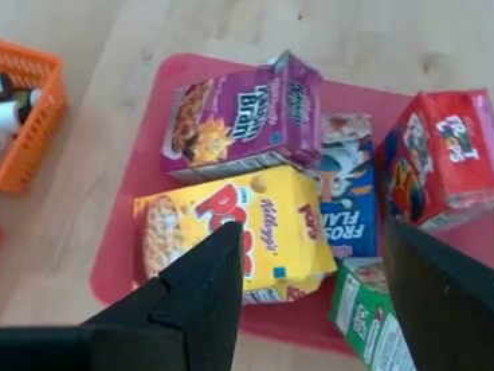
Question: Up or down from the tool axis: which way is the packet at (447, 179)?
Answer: Down

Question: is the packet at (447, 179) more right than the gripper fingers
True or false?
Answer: True

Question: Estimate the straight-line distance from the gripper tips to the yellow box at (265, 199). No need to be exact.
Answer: 0.17 m

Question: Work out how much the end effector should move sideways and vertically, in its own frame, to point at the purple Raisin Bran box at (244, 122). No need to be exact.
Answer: Left 0.03 m, down 0.02 m

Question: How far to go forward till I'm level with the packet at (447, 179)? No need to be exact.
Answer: 0.13 m

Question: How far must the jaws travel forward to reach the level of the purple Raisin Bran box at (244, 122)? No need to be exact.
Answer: 0.19 m

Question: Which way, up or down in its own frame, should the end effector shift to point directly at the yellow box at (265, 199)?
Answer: Down

